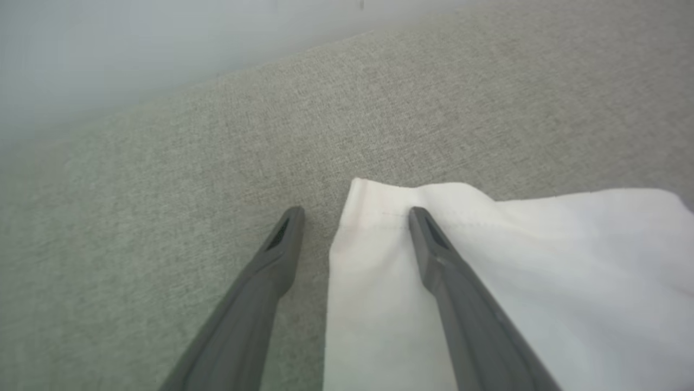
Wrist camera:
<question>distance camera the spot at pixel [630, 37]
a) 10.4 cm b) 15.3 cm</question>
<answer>b</answer>
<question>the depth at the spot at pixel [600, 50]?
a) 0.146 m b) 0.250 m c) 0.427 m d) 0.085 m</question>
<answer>a</answer>
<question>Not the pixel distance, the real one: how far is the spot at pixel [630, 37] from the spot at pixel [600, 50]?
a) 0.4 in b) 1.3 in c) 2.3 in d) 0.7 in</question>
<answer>b</answer>
